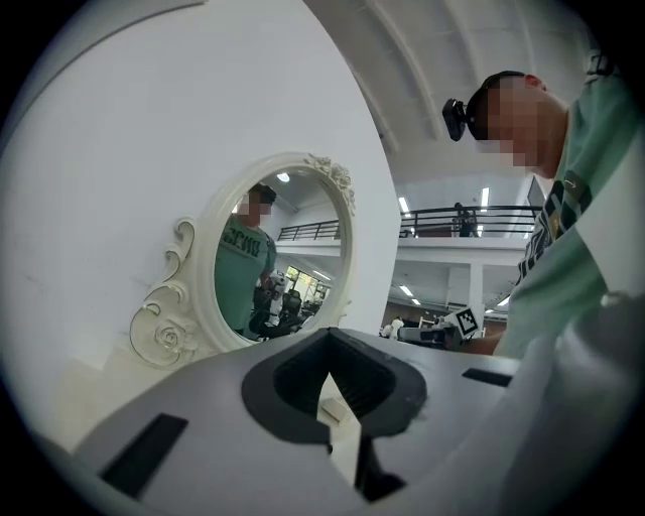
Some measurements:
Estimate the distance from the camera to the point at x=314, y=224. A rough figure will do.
52 cm

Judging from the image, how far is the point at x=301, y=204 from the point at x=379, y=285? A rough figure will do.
71 cm

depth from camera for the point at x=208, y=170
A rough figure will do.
25 cm

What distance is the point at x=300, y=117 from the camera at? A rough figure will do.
40 cm

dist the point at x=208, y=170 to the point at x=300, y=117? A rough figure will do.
36 cm

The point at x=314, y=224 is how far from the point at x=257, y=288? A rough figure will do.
28 cm

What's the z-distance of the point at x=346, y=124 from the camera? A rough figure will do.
59 cm

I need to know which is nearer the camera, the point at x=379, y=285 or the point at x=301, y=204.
the point at x=301, y=204

